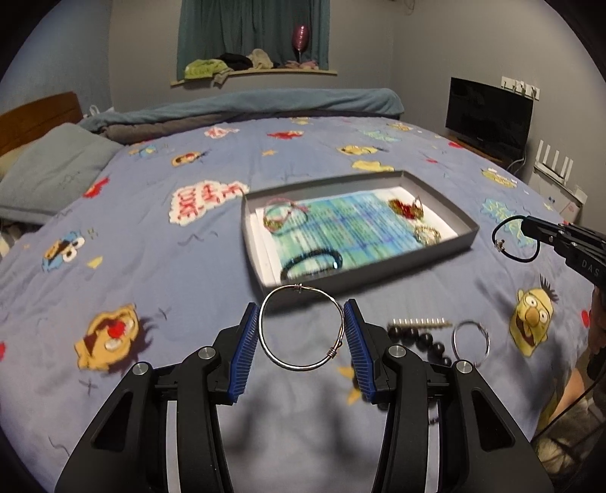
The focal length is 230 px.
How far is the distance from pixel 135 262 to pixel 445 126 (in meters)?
2.120

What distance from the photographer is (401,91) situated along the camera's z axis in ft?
6.132

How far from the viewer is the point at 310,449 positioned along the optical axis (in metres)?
0.119

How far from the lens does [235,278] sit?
247 mm

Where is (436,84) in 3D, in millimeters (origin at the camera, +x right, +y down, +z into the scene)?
(1162, -1448, 1403)

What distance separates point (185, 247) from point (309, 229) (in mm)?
169

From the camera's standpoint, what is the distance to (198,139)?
0.737 metres

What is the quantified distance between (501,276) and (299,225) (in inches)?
11.38

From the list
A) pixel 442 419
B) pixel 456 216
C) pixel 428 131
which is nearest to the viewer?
pixel 442 419

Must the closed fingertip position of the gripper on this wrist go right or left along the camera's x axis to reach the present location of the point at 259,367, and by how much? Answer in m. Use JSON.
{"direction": "left", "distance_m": 0.035}

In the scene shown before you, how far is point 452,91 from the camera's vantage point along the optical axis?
117.4 centimetres

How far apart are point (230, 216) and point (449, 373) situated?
33.4 centimetres

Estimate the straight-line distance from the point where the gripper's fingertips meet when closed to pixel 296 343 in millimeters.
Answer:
72

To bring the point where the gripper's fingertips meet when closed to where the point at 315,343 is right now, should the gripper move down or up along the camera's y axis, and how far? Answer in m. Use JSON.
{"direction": "down", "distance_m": 0.043}

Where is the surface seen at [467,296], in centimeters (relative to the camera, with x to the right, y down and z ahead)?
(18.2, 5.1, 20.8)

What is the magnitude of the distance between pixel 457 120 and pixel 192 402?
6.462 feet

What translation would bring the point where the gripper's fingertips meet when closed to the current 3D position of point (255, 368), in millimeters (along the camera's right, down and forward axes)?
(-38, 59, 37)

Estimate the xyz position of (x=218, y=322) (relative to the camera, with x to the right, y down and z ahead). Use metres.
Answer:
(-0.080, 0.068, 0.203)

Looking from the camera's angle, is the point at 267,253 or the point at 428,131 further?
the point at 428,131

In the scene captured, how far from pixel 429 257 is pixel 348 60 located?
98.75 inches

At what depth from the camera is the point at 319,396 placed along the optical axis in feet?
0.495

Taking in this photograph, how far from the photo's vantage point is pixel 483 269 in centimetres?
23.6

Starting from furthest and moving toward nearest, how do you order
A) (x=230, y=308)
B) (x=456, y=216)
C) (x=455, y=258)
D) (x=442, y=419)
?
(x=456, y=216) > (x=455, y=258) > (x=230, y=308) > (x=442, y=419)

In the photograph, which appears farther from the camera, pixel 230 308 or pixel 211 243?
pixel 211 243

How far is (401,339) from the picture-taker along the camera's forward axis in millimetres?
181

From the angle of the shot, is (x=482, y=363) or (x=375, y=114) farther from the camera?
(x=375, y=114)

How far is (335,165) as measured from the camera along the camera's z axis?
487 millimetres
